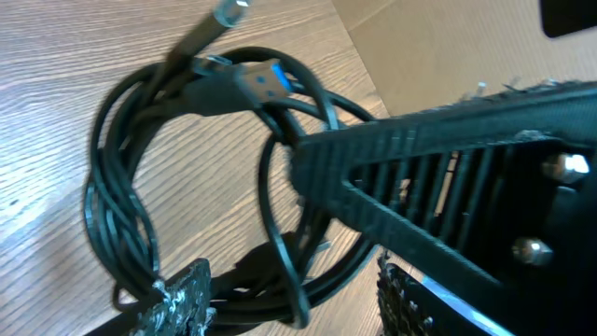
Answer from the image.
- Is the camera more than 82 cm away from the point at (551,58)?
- nope
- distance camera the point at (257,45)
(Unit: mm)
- approx. 519 mm
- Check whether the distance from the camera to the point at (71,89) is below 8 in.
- nope
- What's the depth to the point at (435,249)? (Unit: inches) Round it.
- approx. 3 in
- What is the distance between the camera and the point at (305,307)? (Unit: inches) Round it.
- approx. 4 in
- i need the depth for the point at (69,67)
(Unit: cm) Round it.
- approx. 32 cm
